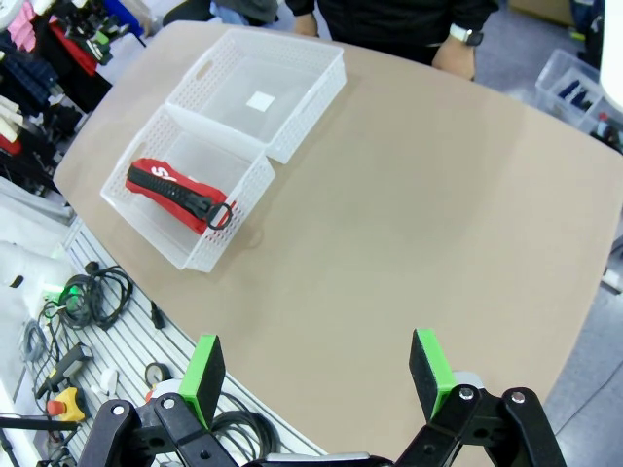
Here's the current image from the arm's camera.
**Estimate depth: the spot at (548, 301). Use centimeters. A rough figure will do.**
38cm

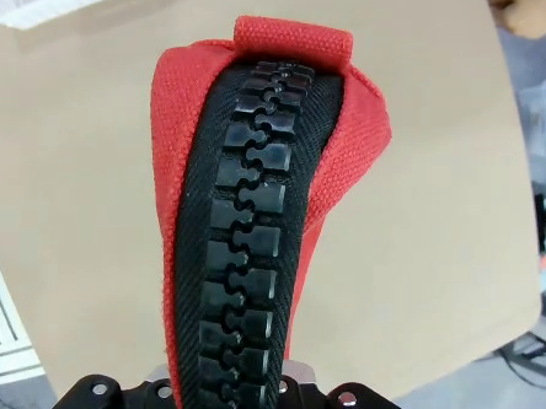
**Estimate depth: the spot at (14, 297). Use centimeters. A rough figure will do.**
39cm

